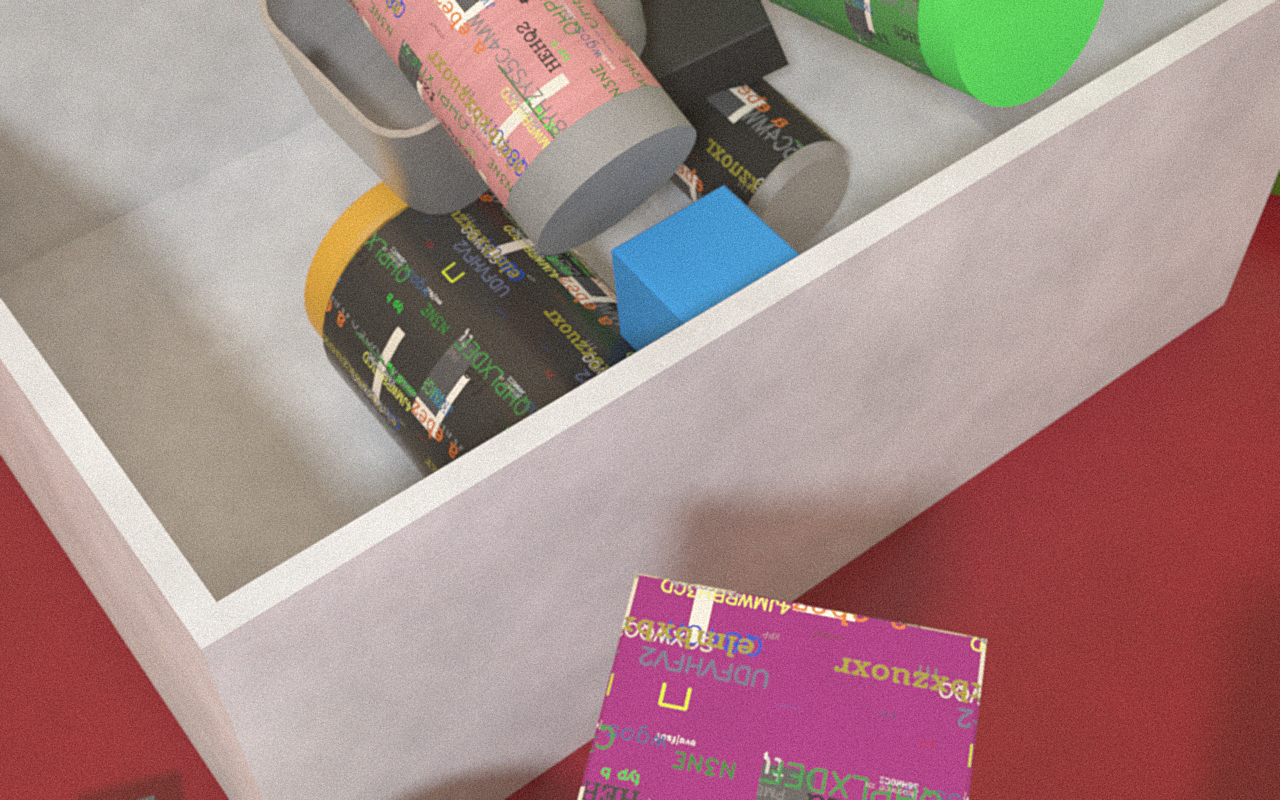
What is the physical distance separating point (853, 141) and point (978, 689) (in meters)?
0.41

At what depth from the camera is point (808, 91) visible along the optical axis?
2.408 feet

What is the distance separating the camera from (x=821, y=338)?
0.48 meters

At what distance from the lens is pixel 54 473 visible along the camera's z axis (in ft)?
1.56

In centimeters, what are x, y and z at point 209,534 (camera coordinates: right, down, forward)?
(-14.7, 4.6, 60.2)

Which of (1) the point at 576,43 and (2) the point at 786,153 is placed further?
(2) the point at 786,153

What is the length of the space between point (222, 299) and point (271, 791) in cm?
26.4

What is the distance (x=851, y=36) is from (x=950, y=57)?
2.02 inches

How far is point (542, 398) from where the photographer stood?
20.85 inches

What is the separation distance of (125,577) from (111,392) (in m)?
0.20

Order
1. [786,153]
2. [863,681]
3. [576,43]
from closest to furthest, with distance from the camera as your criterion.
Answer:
[863,681] → [576,43] → [786,153]

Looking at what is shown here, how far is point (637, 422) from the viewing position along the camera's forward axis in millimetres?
442

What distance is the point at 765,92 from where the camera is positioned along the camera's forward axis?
0.66m

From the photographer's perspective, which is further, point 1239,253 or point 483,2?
point 1239,253

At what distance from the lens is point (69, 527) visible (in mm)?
529

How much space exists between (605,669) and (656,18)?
0.25 metres

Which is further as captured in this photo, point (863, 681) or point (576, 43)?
point (576, 43)

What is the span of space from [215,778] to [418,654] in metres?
0.14

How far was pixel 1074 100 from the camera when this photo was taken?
49.1cm

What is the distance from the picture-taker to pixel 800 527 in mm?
553

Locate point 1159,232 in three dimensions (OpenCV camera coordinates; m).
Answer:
(0.171, -0.055, 0.579)

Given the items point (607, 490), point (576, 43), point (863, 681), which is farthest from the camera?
point (576, 43)

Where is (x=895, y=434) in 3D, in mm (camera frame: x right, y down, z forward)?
(80, 11, 551)
